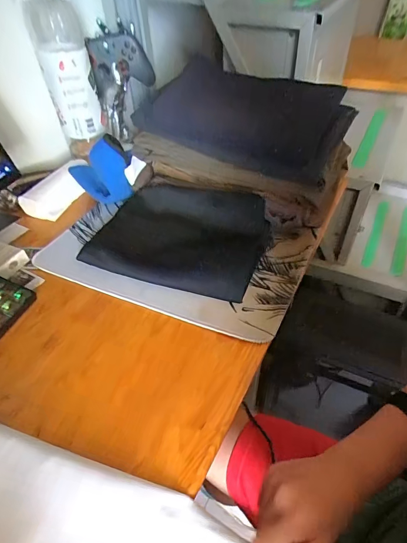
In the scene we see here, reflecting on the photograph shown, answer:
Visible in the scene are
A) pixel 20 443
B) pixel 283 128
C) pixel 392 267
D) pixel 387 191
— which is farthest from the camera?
pixel 392 267

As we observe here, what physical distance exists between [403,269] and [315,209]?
107.2 centimetres

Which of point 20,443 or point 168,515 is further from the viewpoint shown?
point 20,443

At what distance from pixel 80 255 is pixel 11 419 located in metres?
0.28

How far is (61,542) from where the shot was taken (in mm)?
288

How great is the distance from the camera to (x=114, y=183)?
0.68 m

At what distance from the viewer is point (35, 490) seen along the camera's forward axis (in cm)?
31.8

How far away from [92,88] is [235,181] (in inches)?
11.91

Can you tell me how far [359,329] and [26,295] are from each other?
918 millimetres

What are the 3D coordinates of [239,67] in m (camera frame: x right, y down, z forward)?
(0.079, -0.422, 0.790)

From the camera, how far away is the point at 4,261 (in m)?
0.57

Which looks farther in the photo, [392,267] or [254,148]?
[392,267]

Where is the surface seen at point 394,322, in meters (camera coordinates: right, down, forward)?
(0.576, 0.157, 0.988)

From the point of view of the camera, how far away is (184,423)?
0.37 meters

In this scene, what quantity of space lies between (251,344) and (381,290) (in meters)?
0.72

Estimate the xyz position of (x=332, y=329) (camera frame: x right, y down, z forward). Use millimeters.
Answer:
(410, 190, 1049)

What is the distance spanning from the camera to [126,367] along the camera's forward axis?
0.43 meters

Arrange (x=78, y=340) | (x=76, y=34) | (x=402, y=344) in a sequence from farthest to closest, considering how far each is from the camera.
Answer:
(x=402, y=344) → (x=76, y=34) → (x=78, y=340)

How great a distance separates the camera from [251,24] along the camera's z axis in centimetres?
70.8

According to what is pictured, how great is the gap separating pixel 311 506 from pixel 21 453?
0.964ft

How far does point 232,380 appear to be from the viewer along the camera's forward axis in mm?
410

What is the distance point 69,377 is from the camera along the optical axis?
0.42 m

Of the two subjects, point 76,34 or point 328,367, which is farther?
point 328,367
